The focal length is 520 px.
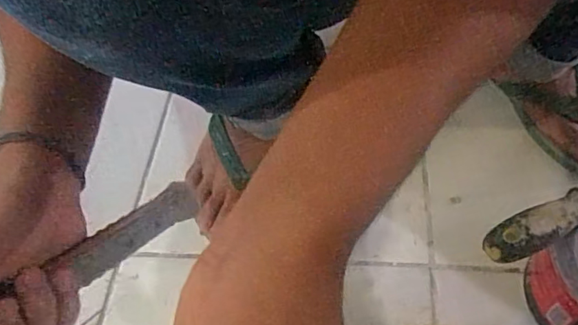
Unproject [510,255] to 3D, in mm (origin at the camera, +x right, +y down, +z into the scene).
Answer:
(165, 70, 382)

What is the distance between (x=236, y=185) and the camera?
19.86 inches

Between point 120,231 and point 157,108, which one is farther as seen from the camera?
point 157,108

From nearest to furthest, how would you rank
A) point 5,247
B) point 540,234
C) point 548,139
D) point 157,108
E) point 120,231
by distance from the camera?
point 5,247
point 120,231
point 540,234
point 548,139
point 157,108

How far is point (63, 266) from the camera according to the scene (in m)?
0.297

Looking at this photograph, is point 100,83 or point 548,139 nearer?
point 100,83

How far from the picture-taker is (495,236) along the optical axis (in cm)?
38.8

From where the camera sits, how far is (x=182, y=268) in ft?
1.671

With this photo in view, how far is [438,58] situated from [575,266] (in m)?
0.264

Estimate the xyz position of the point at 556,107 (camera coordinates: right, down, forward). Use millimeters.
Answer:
(280, -58, 535)

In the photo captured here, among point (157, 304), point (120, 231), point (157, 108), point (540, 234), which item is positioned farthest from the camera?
point (157, 108)

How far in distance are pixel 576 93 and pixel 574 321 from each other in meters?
0.250

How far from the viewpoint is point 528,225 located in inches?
15.22

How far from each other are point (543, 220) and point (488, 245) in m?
0.048

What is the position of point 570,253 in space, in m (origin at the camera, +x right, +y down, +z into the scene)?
(0.222, 0.072, 0.403)

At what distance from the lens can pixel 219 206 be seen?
514 millimetres

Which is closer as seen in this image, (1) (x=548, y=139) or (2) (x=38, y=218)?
(2) (x=38, y=218)

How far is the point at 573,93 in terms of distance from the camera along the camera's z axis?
0.533 m

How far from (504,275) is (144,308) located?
1.089ft

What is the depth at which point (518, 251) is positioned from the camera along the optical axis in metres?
0.380

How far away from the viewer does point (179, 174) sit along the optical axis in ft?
1.903

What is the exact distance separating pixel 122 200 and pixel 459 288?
0.359 meters
